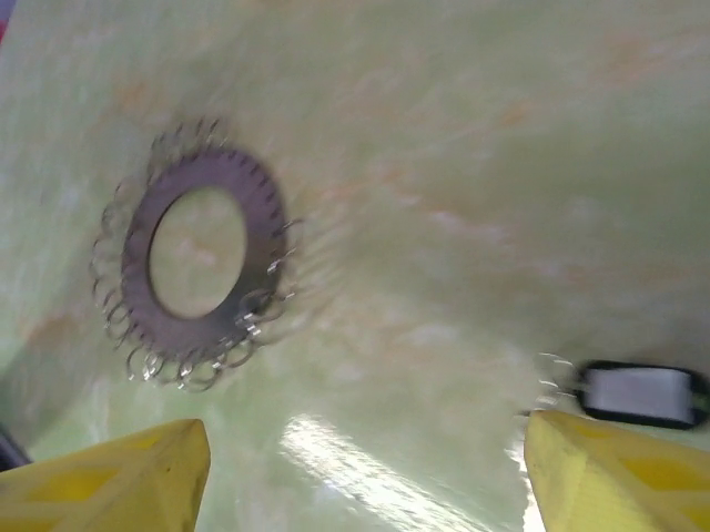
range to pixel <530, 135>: 8 inches
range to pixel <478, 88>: 8 inches
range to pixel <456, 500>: 7 inches
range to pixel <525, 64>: 8 inches
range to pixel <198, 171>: 11 inches
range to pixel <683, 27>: 7 inches
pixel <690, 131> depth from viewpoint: 7 inches
